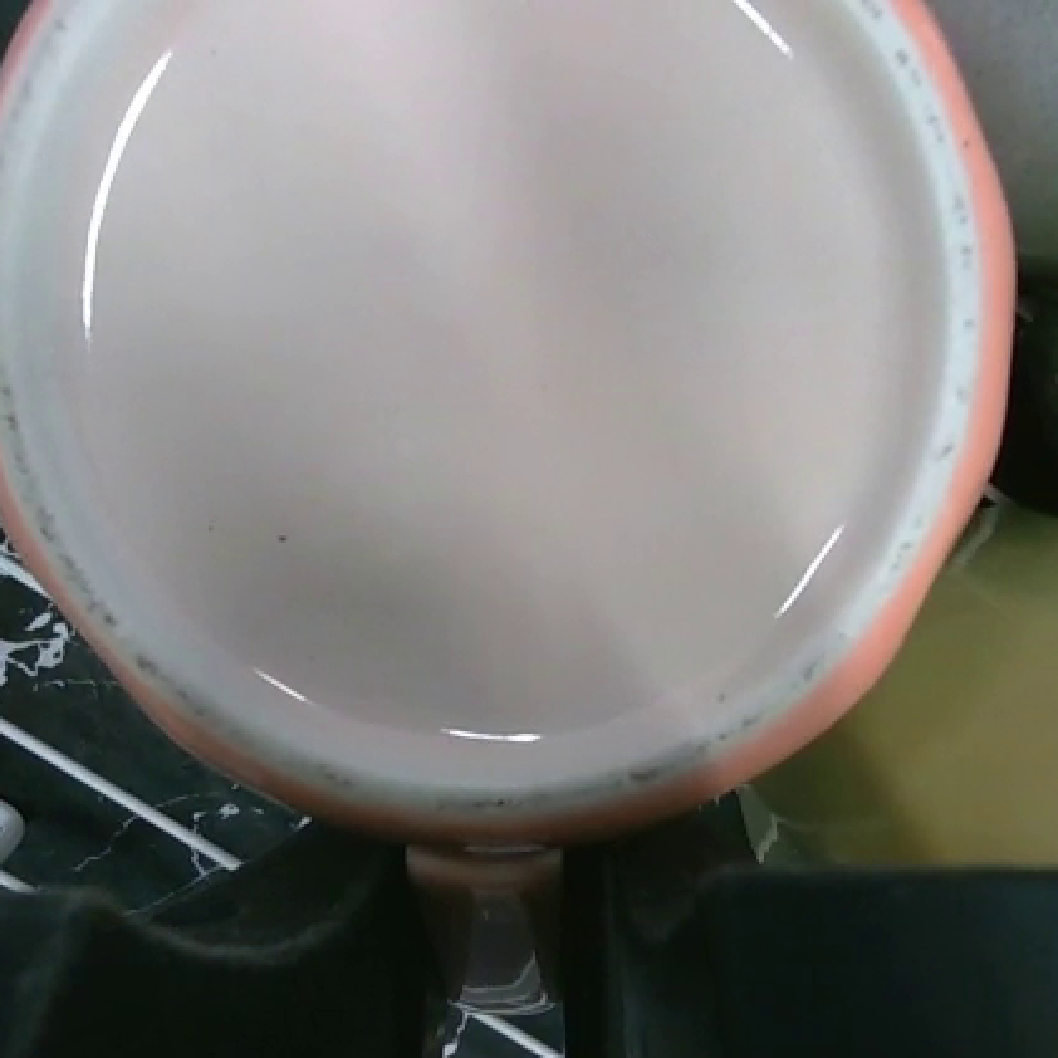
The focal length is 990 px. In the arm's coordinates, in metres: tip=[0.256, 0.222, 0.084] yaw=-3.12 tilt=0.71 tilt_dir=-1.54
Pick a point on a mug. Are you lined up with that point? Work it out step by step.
Mug: at (488, 388)
Where the gripper would land if lowered straight down: (518, 723)
Error right in the image ≈ 0.001 m
Error up in the image ≈ 0.046 m
Image right, in the arm's axes = (cos(yaw), sin(yaw)) = (cos(-3.12), sin(-3.12)) = (-1.000, -0.022)
Image up, in the arm's axes = (-sin(yaw), cos(yaw)) = (0.022, -1.000)
Move = error right * image right + error up * image up = 0.001 * (-1.000, -0.022) + 0.046 * (0.022, -1.000) = (0.000, -0.046) m
Goal = tip + move = (0.256, 0.222) + (0.000, -0.046) = (0.256, 0.176) m
Length of the move = sqrt(0.000^2 + (-0.046)^2) = 0.046 m
Lined up (within 0.02 m)? 0.046 >= 0.02, so no
